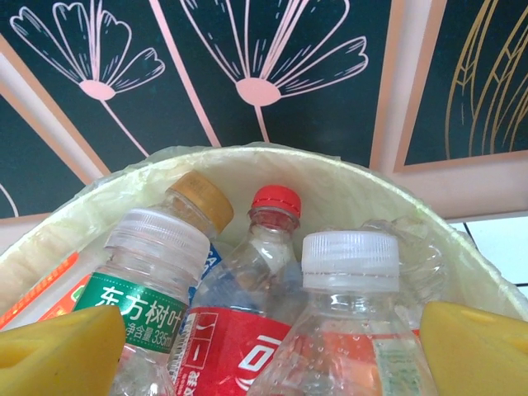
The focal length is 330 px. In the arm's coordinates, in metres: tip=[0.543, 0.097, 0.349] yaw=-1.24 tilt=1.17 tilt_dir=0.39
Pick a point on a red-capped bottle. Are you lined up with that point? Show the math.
Red-capped bottle: at (232, 336)
Going straight down, the gripper lands at: (289, 364)
Error right in the image ~ -0.023 m
Error up in the image ~ 0.011 m
Image right, in the arm's axes = (cos(yaw), sin(yaw)) = (cos(-1.24), sin(-1.24)) = (0.325, -0.946)
Image up, in the arm's axes = (-sin(yaw), cos(yaw)) = (0.946, 0.325)
Move = error right * image right + error up * image up = -0.023 * (0.325, -0.946) + 0.011 * (0.946, 0.325) = (0.003, 0.025) m
Target = tip + move = (0.543, 0.097) + (0.003, 0.025) = (0.546, 0.122) m
Length of the move = sqrt(0.003**2 + 0.025**2) = 0.025 m
Lined up (within 0.02 m)? 0.025 >= 0.02, so no
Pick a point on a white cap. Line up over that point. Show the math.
White cap: at (151, 233)
Going straight down, the gripper lands at: (289, 364)
Error right in the image ~ -0.063 m
Error up in the image ~ 0.057 m
Image right, in the arm's axes = (cos(yaw), sin(yaw)) = (cos(-1.24), sin(-1.24)) = (0.325, -0.946)
Image up, in the arm's axes = (-sin(yaw), cos(yaw)) = (0.946, 0.325)
Move = error right * image right + error up * image up = -0.063 * (0.325, -0.946) + 0.057 * (0.946, 0.325) = (0.033, 0.078) m
Target = tip + move = (0.543, 0.097) + (0.033, 0.078) = (0.576, 0.175) m
Length of the move = sqrt(0.033**2 + 0.078**2) = 0.085 m
Already lined up (within 0.02 m)? 0.085 >= 0.02, so no
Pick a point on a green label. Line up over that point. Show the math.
Green label: at (153, 315)
Going straight down, the gripper lands at: (289, 364)
Error right in the image ~ -0.058 m
Error up in the image ~ 0.021 m
Image right, in the arm's axes = (cos(yaw), sin(yaw)) = (cos(-1.24), sin(-1.24)) = (0.325, -0.946)
Image up, in the arm's axes = (-sin(yaw), cos(yaw)) = (0.946, 0.325)
Move = error right * image right + error up * image up = -0.058 * (0.325, -0.946) + 0.021 * (0.946, 0.325) = (0.001, 0.062) m
Target = tip + move = (0.543, 0.097) + (0.001, 0.062) = (0.544, 0.159) m
Length of the move = sqrt(0.001**2 + 0.062**2) = 0.062 m
Already lined up (within 0.02 m)? 0.062 >= 0.02, so no
